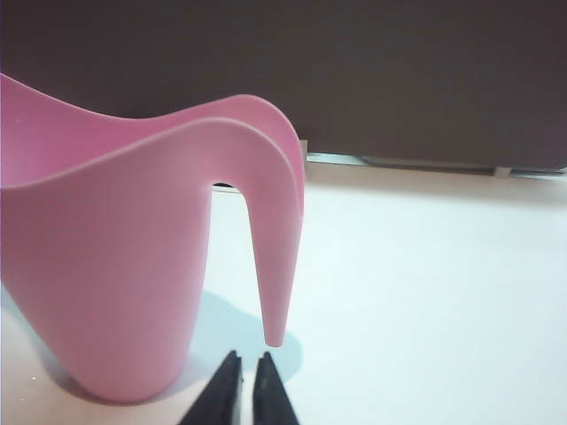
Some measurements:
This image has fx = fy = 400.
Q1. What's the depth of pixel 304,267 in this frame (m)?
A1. 0.447m

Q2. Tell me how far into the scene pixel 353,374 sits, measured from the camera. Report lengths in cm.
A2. 31.9cm

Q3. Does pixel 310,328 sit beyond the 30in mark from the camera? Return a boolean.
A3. False

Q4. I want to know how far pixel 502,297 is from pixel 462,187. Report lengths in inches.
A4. 11.0in

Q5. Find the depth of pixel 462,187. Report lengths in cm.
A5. 64.6cm

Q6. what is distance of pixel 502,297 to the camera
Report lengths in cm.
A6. 40.4cm

